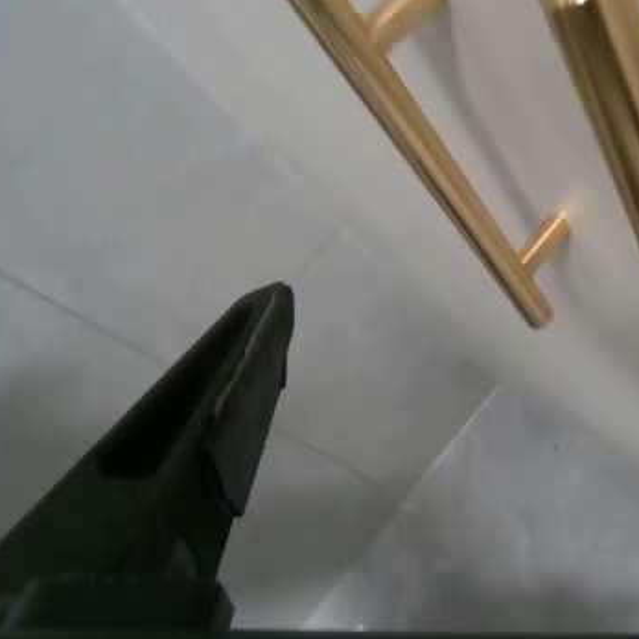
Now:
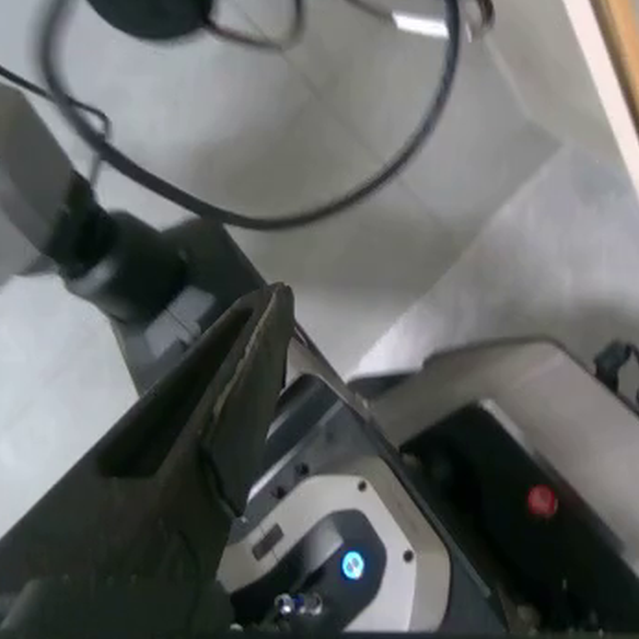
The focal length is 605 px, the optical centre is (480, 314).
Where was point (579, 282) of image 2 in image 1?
[537, 545]
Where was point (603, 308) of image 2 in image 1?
[567, 581]
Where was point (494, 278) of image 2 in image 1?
[440, 535]
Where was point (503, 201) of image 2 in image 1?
[443, 447]
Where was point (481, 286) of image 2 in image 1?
[426, 545]
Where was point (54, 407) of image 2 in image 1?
out of view
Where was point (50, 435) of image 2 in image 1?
out of view
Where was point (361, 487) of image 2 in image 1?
out of view
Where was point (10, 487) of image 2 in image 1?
out of view
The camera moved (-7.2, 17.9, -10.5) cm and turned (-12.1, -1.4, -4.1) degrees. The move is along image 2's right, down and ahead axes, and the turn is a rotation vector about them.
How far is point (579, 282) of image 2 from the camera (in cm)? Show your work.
In image 1: (537, 545)
Lens distortion: small
Corrected for the turn = (537, 545) rotated by (12.1, 1.4, 4.1) degrees = (537, 412)
Shift in y = 412 - 282 = 130 px
Pixels from centre = 412 - 314 = 98 px
Depth = (focal length * move down - pixels from centre * move ahead) / shift = (605 * 17.9 - 98 * (-10.5)) / 130 = (10829.5 - (-1029)) / 130 = 11858.5 / 130 = 91.2 cm
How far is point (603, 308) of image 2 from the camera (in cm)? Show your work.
In image 1: (567, 581)
Lens distortion: small
Corrected for the turn = (567, 581) rotated by (12.1, 1.4, 4.1) degrees = (562, 446)
Shift in y = 446 - 308 = 138 px
Pixels from centre = 446 - 314 = 132 px
Depth = (focal length * move down - pixels from centre * move ahead) / shift = (605 * 17.9 - 132 * (-10.5)) / 138 = (10829.5 - (-1386)) / 138 = 12215.5 / 138 = 88.5 cm
